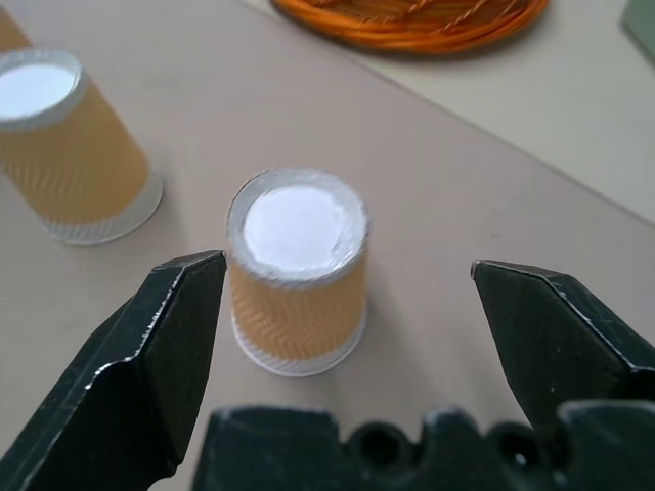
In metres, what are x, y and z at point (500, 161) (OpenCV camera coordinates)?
(0.123, -0.058, 0.278)

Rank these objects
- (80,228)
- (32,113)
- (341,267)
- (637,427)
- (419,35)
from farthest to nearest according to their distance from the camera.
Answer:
(419,35)
(80,228)
(32,113)
(341,267)
(637,427)

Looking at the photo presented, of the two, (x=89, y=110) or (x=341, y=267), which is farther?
(x=89, y=110)

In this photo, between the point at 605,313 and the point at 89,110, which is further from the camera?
the point at 89,110

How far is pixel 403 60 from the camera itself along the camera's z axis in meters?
0.332

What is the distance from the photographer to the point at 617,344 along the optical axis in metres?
0.061

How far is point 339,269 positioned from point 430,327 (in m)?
0.089

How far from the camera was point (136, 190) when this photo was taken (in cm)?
23.2

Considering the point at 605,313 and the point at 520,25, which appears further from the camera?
the point at 520,25

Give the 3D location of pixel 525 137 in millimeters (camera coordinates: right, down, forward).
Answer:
(148, -78, 292)

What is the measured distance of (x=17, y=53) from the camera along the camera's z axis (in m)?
0.193

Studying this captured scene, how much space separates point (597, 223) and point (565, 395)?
228 mm

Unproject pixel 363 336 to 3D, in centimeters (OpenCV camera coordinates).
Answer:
(2.1, 4.6, 20.3)

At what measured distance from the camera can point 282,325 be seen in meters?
0.162

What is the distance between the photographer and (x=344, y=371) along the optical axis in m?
0.194

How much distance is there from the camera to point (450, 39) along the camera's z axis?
316mm

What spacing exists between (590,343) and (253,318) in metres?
0.127

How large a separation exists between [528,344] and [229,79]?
30.0 cm

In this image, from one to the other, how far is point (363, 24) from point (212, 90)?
129 mm

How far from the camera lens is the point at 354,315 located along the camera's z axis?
0.181 metres

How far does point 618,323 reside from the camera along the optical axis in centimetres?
6.5

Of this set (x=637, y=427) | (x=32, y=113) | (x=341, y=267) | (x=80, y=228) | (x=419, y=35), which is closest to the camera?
(x=637, y=427)

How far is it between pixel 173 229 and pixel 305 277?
5.23 inches
